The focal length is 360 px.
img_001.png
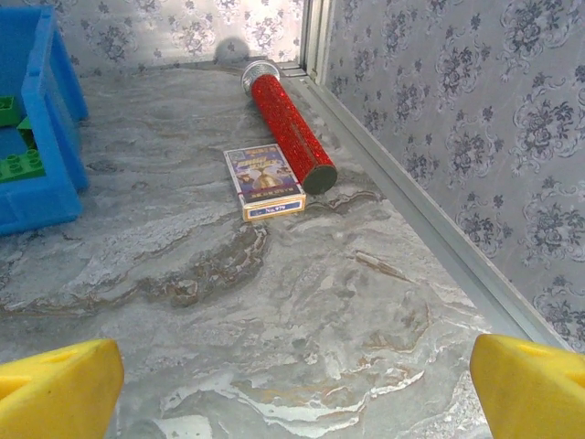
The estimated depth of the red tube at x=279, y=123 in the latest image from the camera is 0.39 meters.
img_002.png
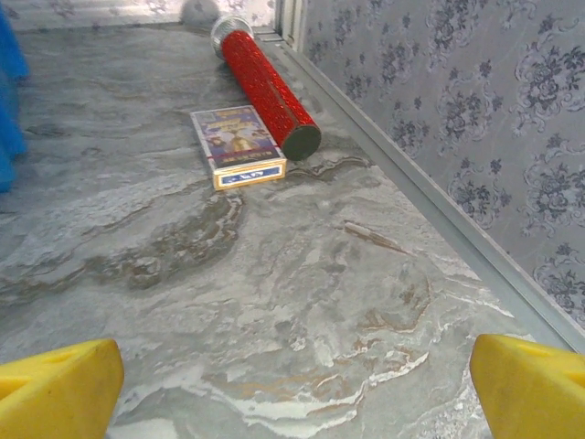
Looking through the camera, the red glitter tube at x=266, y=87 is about 0.33 meters away.
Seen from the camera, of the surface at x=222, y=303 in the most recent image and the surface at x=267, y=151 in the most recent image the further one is the surface at x=267, y=151 in the most recent image.
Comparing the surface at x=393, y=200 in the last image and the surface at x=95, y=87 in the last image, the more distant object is the surface at x=95, y=87 in the last image.
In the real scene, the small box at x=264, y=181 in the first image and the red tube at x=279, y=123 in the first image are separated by 0.08 meters, point to point.
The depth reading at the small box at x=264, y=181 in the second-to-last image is 0.34 meters.
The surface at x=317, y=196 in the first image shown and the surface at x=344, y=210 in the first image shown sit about 0.03 meters from each other.
